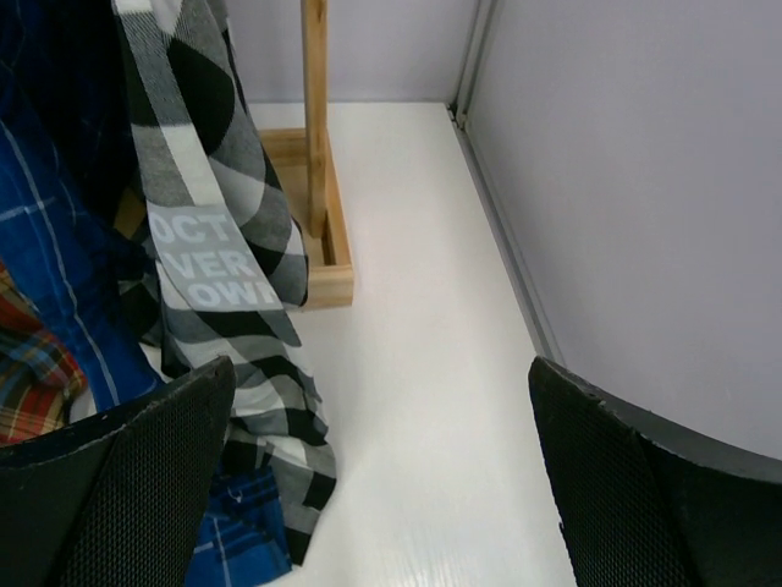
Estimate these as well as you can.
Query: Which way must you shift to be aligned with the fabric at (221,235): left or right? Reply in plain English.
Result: Left!
